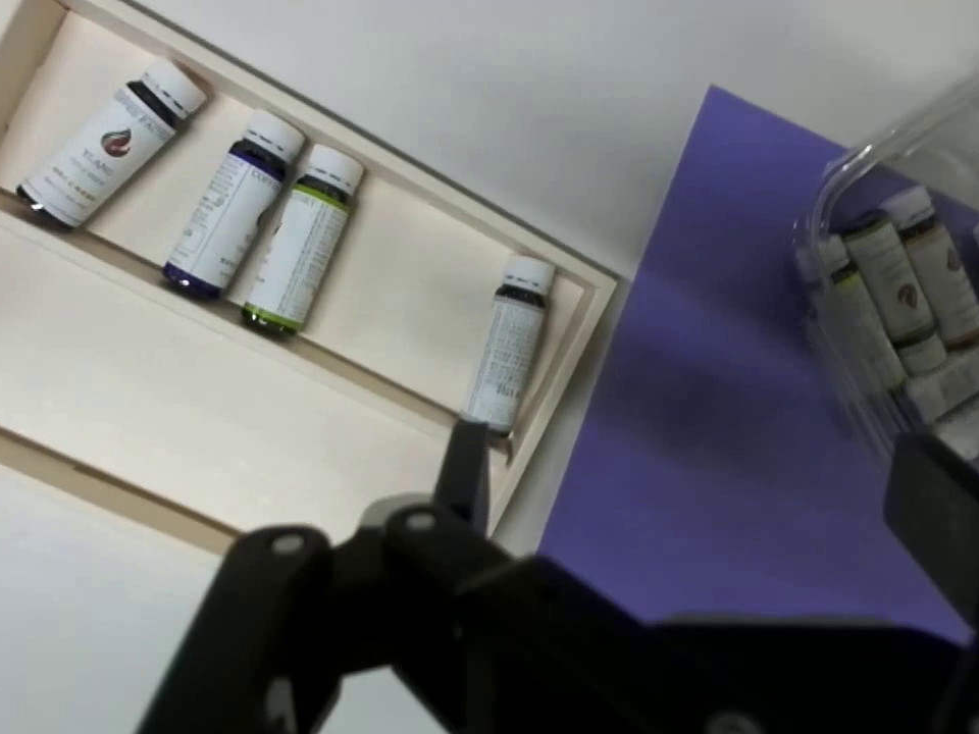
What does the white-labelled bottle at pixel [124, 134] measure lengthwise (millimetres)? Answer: 78mm
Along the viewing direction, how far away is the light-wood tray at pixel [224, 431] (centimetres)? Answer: 32.5cm
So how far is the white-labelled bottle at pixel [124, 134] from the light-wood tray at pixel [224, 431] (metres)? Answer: 0.126m
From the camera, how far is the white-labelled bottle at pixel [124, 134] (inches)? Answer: 11.5in
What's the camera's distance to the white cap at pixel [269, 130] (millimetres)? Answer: 301mm
